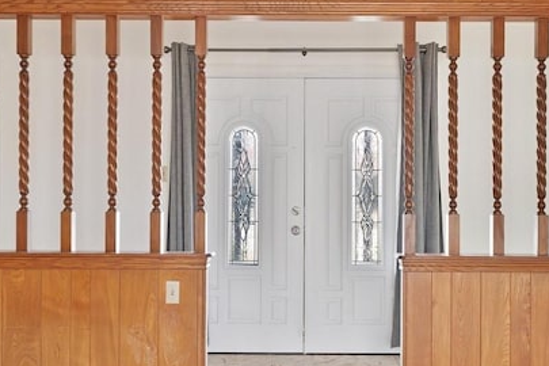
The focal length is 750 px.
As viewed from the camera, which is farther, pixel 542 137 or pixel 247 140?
pixel 247 140

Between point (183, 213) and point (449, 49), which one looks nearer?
point (449, 49)

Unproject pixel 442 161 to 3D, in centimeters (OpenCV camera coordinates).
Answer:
(118, -15, 520)

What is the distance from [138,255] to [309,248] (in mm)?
2101

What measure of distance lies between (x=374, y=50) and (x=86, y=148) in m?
2.15

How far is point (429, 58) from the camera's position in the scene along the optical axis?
505 cm

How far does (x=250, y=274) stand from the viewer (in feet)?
17.5

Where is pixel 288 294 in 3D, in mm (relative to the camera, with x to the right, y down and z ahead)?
(97, 796, 5311)

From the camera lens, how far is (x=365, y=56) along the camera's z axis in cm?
525

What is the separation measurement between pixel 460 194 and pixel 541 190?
71.4 inches

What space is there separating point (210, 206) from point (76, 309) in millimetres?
2008

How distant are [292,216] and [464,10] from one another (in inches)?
90.6

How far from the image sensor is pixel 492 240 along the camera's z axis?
11.3ft

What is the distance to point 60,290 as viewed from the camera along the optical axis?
135 inches

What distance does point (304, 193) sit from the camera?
5316 millimetres

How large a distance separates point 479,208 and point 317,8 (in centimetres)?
240

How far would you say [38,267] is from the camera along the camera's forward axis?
3434 mm

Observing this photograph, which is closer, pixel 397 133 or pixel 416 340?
pixel 416 340

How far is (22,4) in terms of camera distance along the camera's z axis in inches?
136

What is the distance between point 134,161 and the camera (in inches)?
209

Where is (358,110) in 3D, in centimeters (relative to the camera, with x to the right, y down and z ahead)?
(60, -51, 530)
